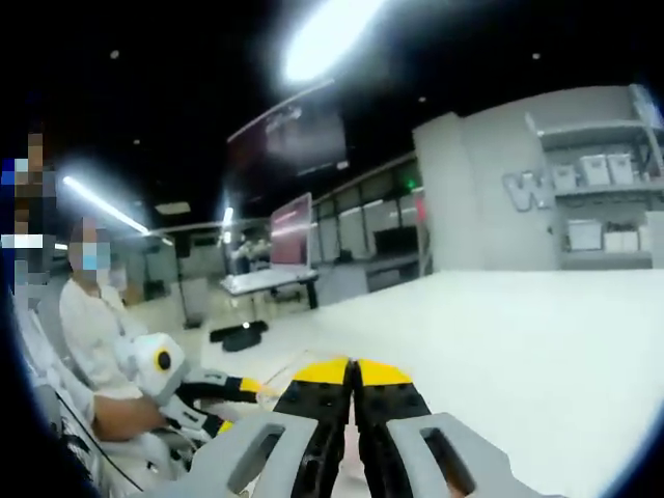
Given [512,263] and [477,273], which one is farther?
[512,263]

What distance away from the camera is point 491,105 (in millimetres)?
1868

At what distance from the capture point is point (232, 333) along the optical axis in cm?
46.7

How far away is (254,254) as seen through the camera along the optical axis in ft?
13.394

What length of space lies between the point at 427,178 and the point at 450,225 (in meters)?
0.700

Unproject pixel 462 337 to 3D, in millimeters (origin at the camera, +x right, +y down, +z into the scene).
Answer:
(222, 155, 362)

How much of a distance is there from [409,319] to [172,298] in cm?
373.6

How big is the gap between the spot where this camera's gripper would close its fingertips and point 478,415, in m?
0.182

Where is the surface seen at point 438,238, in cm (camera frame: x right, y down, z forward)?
(117.4, -25.1, 265.2)

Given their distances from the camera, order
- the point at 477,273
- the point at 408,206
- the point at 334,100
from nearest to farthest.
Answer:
the point at 334,100 < the point at 477,273 < the point at 408,206

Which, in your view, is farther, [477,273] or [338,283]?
[338,283]

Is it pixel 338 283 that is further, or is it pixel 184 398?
pixel 338 283

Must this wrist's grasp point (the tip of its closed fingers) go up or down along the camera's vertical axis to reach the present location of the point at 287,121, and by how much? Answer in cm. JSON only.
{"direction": "up", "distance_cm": 53.3}

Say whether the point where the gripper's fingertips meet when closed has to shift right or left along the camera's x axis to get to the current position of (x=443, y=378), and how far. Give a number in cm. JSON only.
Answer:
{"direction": "right", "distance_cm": 12.5}

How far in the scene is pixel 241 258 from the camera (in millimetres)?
4127

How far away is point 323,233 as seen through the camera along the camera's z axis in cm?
542.7

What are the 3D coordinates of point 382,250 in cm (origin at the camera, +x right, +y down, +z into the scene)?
(55.6, -11.2, 344.3)

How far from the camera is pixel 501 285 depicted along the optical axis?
2.123 ft

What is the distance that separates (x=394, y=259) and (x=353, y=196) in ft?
8.344

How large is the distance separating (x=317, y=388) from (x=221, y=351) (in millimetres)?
449

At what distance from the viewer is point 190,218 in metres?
3.614

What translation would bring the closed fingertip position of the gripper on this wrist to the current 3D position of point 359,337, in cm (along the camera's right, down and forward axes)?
(1.5, 11.7, 32.3)

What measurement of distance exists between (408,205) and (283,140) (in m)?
3.324

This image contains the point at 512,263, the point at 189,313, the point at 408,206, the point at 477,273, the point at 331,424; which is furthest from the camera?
the point at 408,206

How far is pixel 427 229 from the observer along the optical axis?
2.749 m

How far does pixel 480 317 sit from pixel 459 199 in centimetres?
235.5

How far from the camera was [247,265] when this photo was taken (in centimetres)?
412.8
